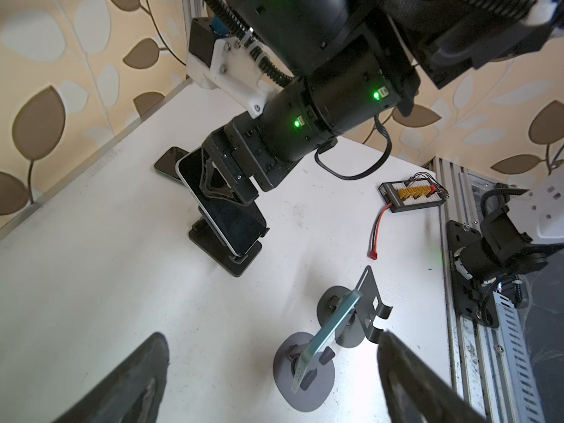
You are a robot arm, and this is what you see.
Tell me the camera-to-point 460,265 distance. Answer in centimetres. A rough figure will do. 45
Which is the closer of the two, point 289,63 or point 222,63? point 289,63
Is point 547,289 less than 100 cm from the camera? Yes.
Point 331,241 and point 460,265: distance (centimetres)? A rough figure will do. 24
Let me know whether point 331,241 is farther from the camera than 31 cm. Yes.
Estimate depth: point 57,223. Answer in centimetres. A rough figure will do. 37
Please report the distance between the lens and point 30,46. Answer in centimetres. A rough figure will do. 33
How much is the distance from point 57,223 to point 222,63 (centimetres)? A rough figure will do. 38
